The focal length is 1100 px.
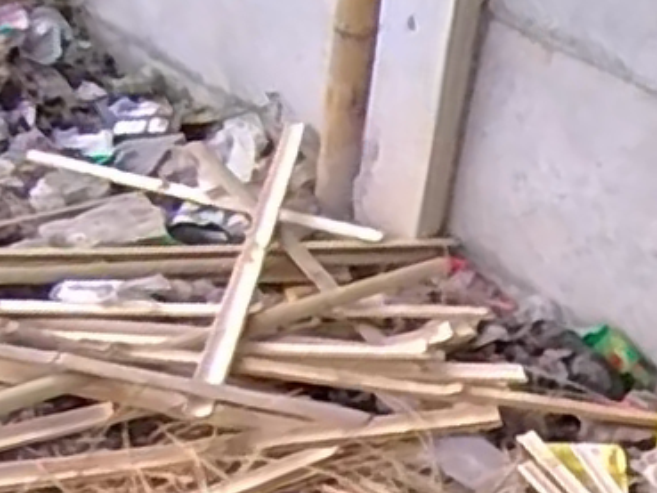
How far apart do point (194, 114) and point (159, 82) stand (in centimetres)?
12.3

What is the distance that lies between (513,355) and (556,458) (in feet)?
0.890

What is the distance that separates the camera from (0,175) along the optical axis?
72.76 inches

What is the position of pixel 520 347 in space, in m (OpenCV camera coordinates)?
(0.293, 0.156, 1.686)

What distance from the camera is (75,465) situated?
133.2 centimetres

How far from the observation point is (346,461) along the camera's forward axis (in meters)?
1.379

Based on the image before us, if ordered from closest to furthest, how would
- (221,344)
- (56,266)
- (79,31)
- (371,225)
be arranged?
(221,344) → (56,266) → (371,225) → (79,31)

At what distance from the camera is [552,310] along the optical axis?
1.673m

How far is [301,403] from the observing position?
143.4cm

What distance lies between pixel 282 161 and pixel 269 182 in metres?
0.069

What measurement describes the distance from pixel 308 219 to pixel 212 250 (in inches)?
6.83

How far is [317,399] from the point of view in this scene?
144.5 centimetres

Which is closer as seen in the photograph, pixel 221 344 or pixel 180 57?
pixel 221 344

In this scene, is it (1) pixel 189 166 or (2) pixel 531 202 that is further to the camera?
(1) pixel 189 166

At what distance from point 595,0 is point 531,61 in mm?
138

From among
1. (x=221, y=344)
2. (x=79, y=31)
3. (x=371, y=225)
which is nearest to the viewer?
(x=221, y=344)

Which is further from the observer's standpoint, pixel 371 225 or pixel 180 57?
pixel 180 57

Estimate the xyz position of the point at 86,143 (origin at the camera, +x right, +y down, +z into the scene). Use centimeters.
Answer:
(-44.4, -18.8, 203.1)

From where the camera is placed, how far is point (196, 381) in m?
1.398

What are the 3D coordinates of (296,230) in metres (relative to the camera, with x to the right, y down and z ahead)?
(-0.052, -0.025, 1.797)

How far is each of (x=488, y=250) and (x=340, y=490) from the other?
0.564 m

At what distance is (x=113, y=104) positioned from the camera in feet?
7.057

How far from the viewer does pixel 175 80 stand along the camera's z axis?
7.008 ft
